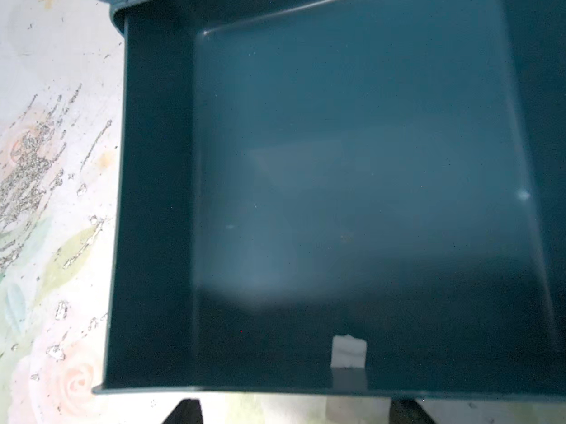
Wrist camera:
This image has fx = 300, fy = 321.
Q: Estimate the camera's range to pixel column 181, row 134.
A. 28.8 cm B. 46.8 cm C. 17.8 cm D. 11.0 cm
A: C
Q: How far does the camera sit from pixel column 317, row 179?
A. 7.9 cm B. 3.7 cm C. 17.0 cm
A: C
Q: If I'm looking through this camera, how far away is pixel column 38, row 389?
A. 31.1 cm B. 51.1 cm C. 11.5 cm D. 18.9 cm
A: D
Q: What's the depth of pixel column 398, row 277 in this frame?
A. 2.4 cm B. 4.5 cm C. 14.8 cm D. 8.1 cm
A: C
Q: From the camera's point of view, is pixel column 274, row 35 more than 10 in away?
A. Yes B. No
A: B
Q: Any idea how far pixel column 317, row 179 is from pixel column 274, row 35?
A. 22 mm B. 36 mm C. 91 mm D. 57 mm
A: C
